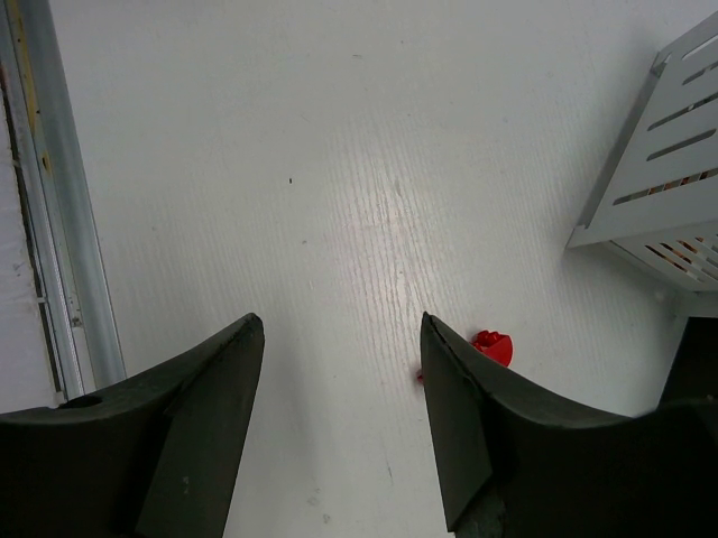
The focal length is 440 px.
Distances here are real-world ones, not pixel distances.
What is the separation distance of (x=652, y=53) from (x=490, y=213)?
0.652 feet

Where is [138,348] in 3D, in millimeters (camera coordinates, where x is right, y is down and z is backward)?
(-147, 48, -291)

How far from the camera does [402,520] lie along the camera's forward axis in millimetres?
305

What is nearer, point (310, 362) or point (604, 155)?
point (310, 362)

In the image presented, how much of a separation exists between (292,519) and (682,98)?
387 mm

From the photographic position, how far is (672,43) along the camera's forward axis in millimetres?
343

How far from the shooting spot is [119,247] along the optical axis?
0.966 ft

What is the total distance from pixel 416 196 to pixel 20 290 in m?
0.27

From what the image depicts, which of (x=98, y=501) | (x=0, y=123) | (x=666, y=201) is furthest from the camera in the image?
(x=0, y=123)

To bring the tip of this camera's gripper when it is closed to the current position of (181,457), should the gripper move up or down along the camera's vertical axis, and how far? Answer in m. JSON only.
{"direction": "down", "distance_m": 0.018}

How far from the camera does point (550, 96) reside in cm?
34.2

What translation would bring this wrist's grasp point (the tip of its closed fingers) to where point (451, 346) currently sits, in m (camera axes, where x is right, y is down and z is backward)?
(0.030, 0.002, 0.038)

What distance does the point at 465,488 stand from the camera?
8.8cm

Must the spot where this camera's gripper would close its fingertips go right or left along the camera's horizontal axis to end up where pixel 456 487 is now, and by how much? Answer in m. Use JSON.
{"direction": "right", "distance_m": 0.028}

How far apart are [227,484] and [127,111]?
0.926ft

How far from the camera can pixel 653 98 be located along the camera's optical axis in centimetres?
32.7

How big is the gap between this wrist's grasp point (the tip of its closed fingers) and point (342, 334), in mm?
161

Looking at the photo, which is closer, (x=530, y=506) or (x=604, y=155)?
(x=530, y=506)

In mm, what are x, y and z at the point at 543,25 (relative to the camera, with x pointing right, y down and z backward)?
(147, -199, -346)

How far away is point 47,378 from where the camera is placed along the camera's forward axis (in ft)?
0.91

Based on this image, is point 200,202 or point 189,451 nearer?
point 189,451

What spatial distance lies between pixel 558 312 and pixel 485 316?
5.8cm

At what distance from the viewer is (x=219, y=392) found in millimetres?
104

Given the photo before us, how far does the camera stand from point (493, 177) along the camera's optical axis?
331mm

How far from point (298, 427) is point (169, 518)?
9.02 inches

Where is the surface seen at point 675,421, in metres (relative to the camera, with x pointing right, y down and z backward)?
(0.025, 0.012, -0.035)

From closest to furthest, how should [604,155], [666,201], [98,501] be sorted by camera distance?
[98,501], [666,201], [604,155]
